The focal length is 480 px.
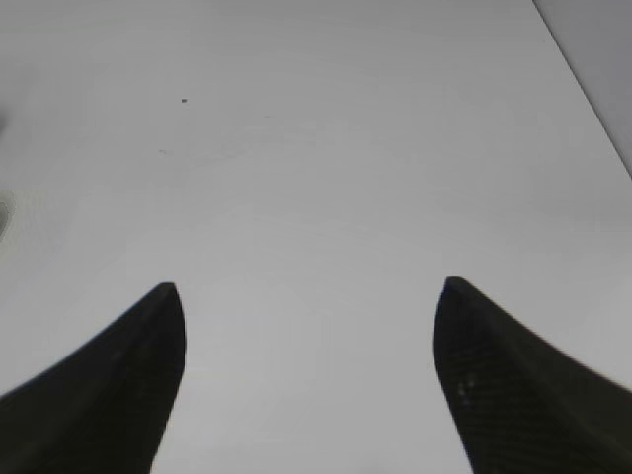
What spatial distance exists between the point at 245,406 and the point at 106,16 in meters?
0.470

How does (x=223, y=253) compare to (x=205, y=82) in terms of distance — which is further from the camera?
(x=205, y=82)

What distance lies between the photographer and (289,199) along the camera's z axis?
1.312 feet

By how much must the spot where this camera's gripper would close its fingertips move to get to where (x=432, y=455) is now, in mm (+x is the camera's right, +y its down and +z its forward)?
(68, 114, 167)

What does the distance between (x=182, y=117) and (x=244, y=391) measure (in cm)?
26.6

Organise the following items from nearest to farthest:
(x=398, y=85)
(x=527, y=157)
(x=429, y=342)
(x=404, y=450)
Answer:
(x=404, y=450), (x=429, y=342), (x=527, y=157), (x=398, y=85)

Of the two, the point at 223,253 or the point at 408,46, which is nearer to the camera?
the point at 223,253

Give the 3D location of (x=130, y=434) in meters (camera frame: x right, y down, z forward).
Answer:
(-0.033, 0.038, 0.087)

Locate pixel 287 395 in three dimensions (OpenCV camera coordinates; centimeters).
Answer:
(-1.9, 11.2, 30.8)

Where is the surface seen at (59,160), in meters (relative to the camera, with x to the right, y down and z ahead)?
(-0.225, -0.051, 0.425)

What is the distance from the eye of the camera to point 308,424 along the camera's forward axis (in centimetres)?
29.8

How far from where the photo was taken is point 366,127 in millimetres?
449

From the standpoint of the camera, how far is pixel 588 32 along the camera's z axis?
48.2 cm

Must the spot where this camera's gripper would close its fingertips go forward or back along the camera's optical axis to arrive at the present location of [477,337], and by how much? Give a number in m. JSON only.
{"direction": "back", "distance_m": 0.024}

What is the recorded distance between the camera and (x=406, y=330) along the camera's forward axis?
1.094 ft

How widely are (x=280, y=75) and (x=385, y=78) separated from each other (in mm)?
106

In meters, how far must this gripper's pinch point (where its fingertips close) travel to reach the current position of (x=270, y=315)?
0.225

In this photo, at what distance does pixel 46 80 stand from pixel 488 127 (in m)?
0.433

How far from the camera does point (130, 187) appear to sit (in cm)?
40.7

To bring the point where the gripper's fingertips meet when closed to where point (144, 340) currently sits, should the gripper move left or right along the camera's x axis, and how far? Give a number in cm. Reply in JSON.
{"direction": "left", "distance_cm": 3.2}

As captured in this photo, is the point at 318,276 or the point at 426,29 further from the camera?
the point at 426,29

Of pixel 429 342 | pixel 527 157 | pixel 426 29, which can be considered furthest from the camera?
pixel 426 29

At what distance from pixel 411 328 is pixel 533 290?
0.095 meters

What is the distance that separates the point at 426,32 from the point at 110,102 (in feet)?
1.112

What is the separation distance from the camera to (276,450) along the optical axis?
0.950ft

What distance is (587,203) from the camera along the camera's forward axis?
39.7 centimetres

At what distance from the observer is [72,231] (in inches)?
15.00
